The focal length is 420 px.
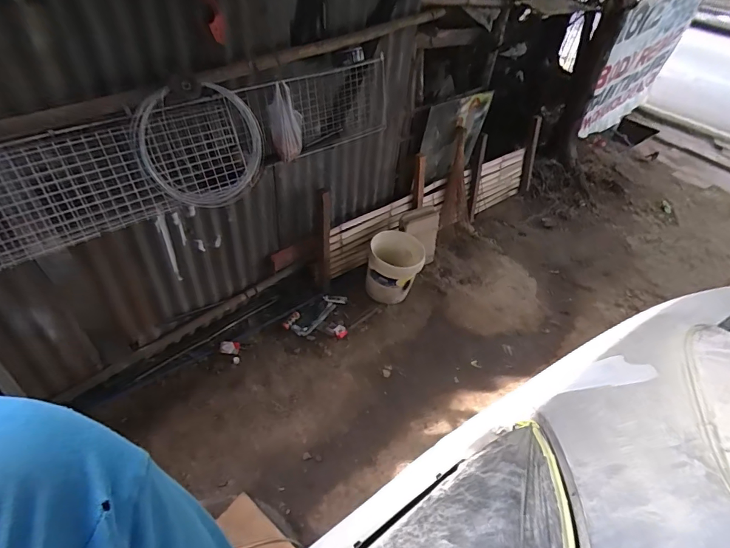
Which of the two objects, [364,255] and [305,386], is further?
[364,255]

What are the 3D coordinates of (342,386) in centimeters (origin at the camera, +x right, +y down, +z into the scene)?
(-10.4, 52.6, 196.6)

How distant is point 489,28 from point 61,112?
210.4cm

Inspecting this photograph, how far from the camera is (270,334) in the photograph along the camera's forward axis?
214.1 cm

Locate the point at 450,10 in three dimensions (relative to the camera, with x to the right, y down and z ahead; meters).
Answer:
(0.416, -1.279, 2.030)

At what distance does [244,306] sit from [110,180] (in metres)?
0.96

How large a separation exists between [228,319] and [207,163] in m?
0.91

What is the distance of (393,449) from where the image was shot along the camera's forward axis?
5.782 feet

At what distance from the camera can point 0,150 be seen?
1.18m

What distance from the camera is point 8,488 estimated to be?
13.1 centimetres

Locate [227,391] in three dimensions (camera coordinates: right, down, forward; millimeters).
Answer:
(-622, 531, 1894)

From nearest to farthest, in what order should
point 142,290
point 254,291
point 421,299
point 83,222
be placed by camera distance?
1. point 83,222
2. point 142,290
3. point 254,291
4. point 421,299

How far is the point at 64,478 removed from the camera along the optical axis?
14.1cm

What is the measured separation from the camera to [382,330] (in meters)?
2.19

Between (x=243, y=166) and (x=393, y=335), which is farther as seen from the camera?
(x=393, y=335)

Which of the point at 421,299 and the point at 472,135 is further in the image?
the point at 472,135

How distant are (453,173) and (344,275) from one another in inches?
41.33

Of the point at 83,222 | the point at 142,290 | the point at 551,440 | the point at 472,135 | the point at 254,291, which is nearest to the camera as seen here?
the point at 551,440

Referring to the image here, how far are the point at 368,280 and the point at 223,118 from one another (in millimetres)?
1097

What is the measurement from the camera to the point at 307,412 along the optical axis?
1.86 meters

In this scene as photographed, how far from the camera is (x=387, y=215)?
8.070ft

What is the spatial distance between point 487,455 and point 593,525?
0.31 metres

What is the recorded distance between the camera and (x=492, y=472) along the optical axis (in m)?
0.63
